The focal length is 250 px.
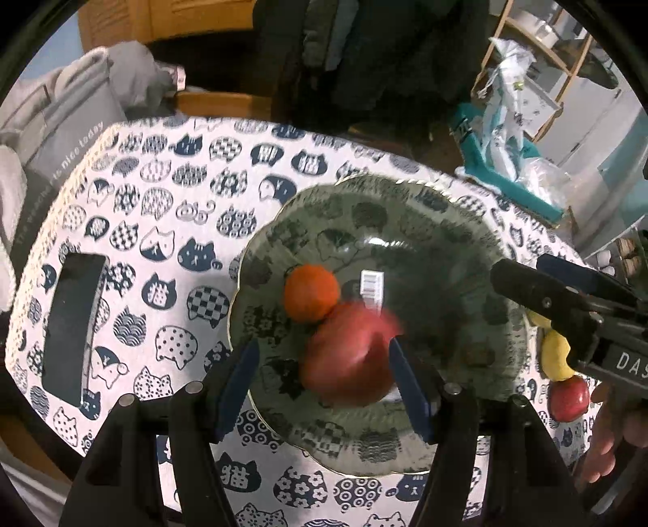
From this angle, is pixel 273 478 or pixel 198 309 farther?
pixel 198 309

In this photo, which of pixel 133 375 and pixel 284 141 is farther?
pixel 284 141

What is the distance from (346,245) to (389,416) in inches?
6.47

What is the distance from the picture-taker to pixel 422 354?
0.20 m

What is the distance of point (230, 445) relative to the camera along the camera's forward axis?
0.15 meters

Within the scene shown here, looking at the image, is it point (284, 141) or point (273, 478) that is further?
point (284, 141)

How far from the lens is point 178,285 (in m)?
0.20

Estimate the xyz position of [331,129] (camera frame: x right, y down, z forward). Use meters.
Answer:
(0.027, -0.432, 0.660)

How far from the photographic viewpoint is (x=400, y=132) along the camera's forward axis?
2.063 feet

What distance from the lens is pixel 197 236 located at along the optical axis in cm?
22.1

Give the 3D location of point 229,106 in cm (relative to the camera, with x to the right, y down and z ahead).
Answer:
(-26.5, -47.4, 55.4)

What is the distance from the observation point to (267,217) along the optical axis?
23.6 cm

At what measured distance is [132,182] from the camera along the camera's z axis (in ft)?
0.71

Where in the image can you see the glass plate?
(405,215)

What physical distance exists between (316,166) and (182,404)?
251 millimetres

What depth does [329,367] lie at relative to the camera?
0.14 m

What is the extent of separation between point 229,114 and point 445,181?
2.055 ft

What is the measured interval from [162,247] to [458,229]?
29.4 centimetres

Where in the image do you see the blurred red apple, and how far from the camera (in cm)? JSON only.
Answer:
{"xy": [348, 357], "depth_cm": 13.6}

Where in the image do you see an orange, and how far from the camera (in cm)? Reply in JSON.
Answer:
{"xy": [311, 292], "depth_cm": 17.1}
